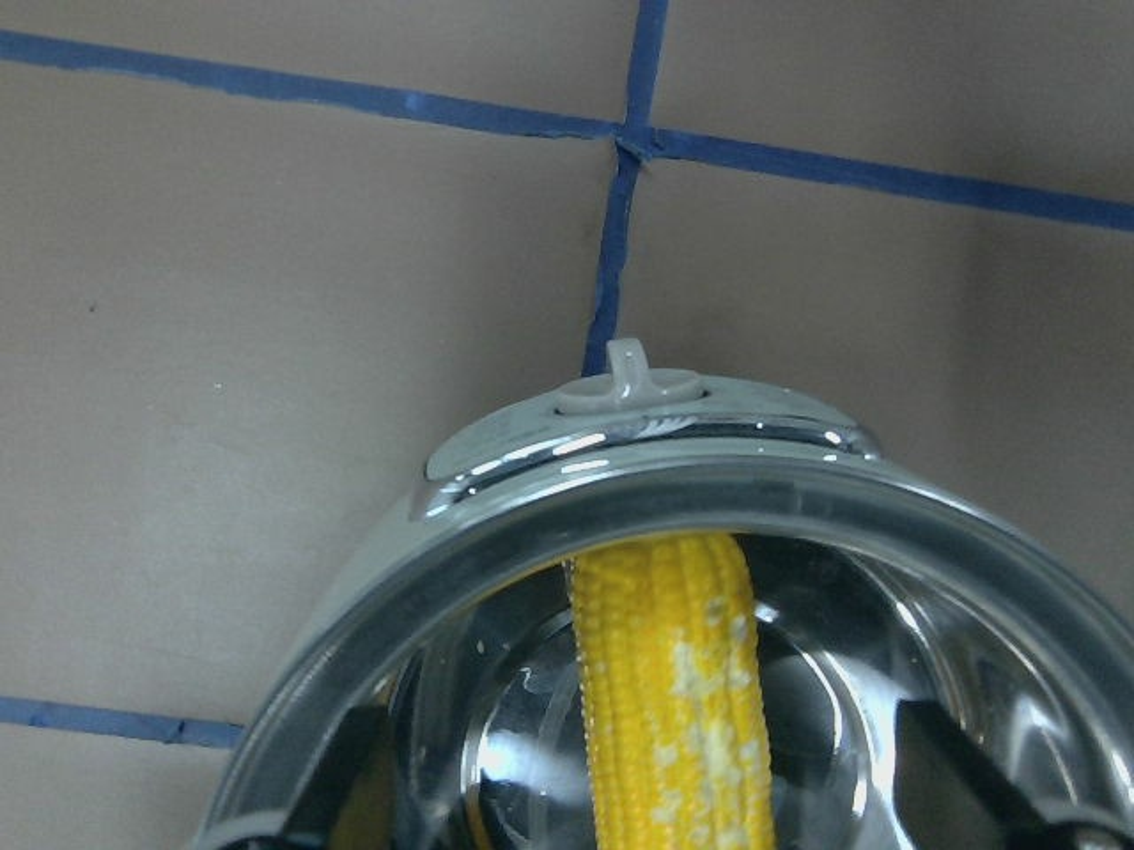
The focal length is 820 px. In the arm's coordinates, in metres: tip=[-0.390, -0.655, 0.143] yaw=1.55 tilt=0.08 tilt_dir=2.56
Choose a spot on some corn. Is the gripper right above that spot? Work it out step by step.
Corn: pixel (679, 762)
Going straight down, the gripper lands at: (612, 635)
Offset right in the image ≈ 0.017 m
Offset up in the image ≈ -0.034 m
Image right, in the arm's axes = (cos(yaw), sin(yaw)) = (cos(1.55), sin(1.55)) = (0.021, 1.000)
Image up, in the arm's axes = (-sin(yaw), cos(yaw)) = (-1.000, 0.021)
Move = offset right × image right + offset up × image up = 0.017 × (0.021, 1.000) + (-0.034) × (-1.000, 0.021) = (0.034, 0.016) m
Target = tip + move = (-0.390, -0.655) + (0.034, 0.016) = (-0.356, -0.639) m
Distance to move = √(0.034² + 0.016²) = 0.038 m
Lined up (within 0.02 m)? 0.038 ≥ 0.02, so no
